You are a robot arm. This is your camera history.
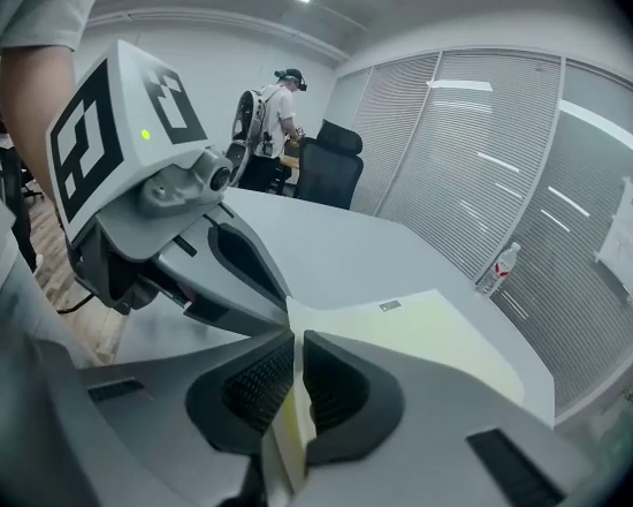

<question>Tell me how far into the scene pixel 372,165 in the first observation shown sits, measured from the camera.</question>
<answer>It's 187.9 centimetres away.</answer>
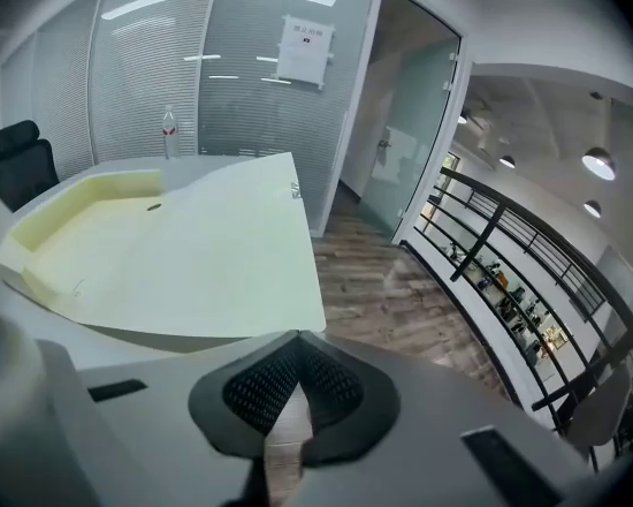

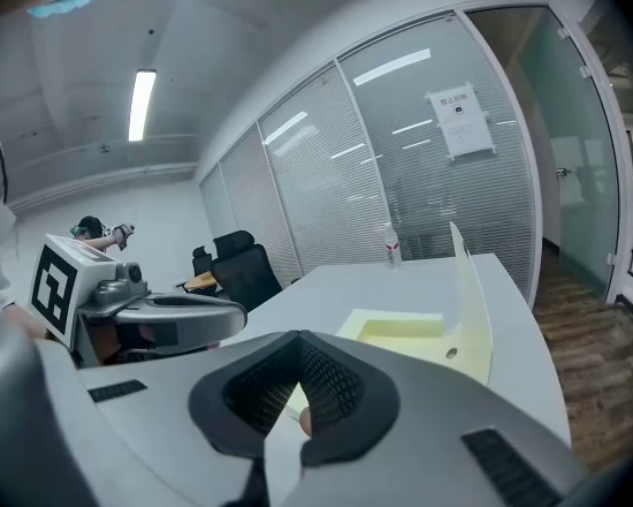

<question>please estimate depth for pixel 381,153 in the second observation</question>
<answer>Looks like 204.8 centimetres.</answer>
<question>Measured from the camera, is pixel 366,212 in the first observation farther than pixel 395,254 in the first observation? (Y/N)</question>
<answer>Y.</answer>
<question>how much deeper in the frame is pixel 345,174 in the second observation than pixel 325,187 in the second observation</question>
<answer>150.3 centimetres more distance.</answer>
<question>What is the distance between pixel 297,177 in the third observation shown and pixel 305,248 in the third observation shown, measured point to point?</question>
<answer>Somewhere around 77.1 centimetres.</answer>
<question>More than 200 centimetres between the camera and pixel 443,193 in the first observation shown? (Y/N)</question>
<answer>N.</answer>
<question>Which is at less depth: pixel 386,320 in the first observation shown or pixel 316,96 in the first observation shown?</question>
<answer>pixel 386,320 in the first observation shown</answer>
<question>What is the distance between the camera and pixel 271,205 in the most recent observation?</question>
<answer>It's roughly 207.0 centimetres from the lens.</answer>
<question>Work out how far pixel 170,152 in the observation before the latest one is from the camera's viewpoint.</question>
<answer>I'd say 53.6 centimetres.</answer>
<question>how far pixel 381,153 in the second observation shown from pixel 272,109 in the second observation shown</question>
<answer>The distance is about 159.2 centimetres.</answer>
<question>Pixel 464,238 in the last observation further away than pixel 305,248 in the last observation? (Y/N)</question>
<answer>N.</answer>
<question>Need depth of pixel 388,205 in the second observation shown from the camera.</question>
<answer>That's 203.1 centimetres.</answer>
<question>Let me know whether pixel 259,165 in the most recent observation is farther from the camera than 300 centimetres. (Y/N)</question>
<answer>N.</answer>
